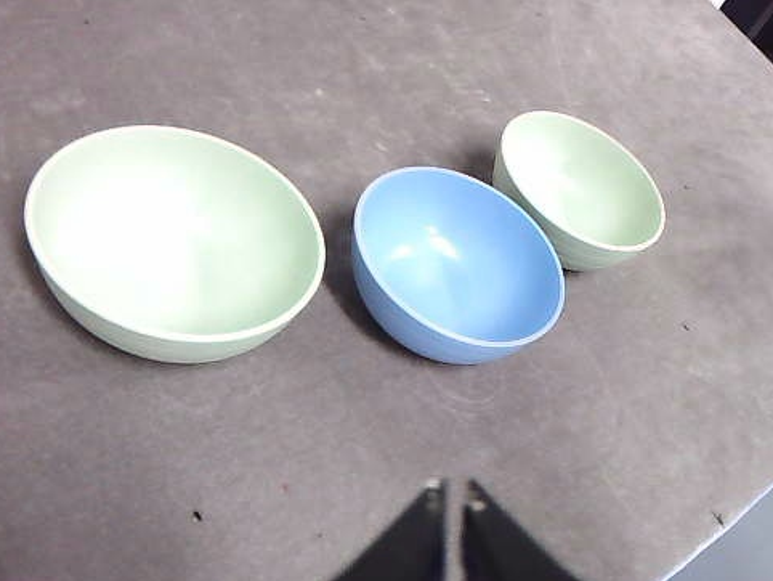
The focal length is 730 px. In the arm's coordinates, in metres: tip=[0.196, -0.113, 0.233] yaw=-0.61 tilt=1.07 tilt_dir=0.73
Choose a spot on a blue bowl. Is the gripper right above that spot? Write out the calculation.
Blue bowl: at (459, 262)
Spot straight below the gripper: below the picture
Error right in the picture ≈ 0.089 m
Error up in the picture ≈ 0.299 m
Picture right, in the arm's axes = (cos(yaw), sin(yaw)) = (cos(-0.61), sin(-0.61)) = (0.820, -0.573)
Picture up, in the arm's axes = (-sin(yaw), cos(yaw)) = (0.573, 0.820)
Move = error right × picture right + error up × picture up = 0.089 × (0.820, -0.573) + 0.299 × (0.573, 0.820) = (0.244, 0.194) m
Goal = tip + move = (0.196, -0.113) + (0.244, 0.194) = (0.440, 0.081) m
Distance to move = √(0.244² + 0.194²) = 0.312 m
Lined up (within 0.02 m)? 0.312 ≥ 0.02, so no
